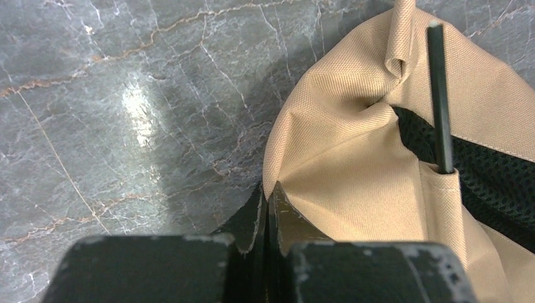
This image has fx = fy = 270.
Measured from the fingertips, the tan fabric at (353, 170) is 4.5 cm away.
